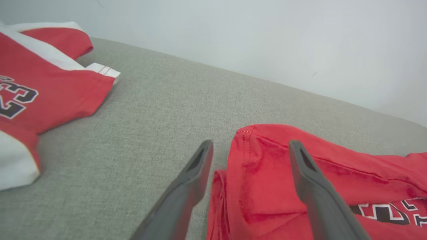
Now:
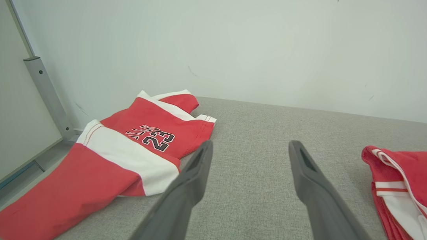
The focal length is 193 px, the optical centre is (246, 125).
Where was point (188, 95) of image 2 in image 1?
[76, 31]
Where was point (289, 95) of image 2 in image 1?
[231, 59]
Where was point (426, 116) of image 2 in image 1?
[354, 98]
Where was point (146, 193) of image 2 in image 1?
out of view
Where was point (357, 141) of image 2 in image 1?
[300, 119]
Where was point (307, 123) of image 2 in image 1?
[248, 93]
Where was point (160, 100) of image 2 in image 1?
[22, 32]
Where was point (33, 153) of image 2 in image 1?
out of view
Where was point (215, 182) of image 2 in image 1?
[102, 172]
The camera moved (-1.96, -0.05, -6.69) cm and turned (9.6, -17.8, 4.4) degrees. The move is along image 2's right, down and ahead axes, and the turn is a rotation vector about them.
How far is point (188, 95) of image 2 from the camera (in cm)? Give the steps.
In image 1: (76, 31)
Lens distortion: too large to triangulate
Depth by eye ≈ 33.9 cm
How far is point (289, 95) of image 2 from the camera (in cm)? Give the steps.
In image 1: (231, 59)
Lens distortion: small
With the camera's turn undone = (231, 59) rotated by (-9.6, 17.8, -4.4) degrees = (287, 92)
Shift in y = 92 − 95 = -3 px, too small to triangulate
Depth by eye ≈ 59.2 cm
